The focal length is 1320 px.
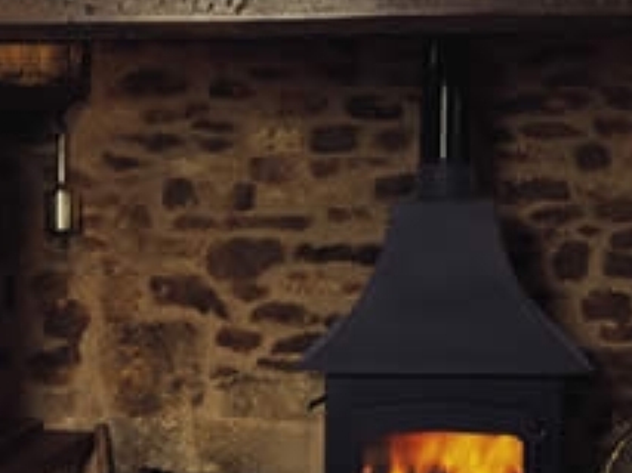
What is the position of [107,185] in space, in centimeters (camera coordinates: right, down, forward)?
(-70, -17, 457)

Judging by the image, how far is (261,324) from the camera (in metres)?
4.50

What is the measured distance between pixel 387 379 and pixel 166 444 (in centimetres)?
115

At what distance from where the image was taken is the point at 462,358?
3597mm

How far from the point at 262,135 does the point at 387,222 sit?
52 cm

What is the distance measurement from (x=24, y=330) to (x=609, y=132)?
209cm

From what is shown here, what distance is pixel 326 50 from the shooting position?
4511 mm

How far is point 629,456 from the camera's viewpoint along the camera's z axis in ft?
13.7

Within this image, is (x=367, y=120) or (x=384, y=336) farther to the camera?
(x=367, y=120)

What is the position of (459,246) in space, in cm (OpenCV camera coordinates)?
(41, 3, 376)

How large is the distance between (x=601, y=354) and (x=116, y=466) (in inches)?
66.5

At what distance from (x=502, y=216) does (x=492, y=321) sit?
2.79 ft

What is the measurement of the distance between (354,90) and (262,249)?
0.62 meters

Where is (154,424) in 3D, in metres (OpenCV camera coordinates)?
(-0.55, 0.64, 4.54)

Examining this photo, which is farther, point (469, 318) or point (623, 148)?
point (623, 148)

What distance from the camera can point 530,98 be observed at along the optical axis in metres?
4.43

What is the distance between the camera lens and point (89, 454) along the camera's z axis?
4.48 m

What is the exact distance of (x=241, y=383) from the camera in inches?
177

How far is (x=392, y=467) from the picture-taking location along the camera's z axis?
148 inches

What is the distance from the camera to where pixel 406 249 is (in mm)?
3771
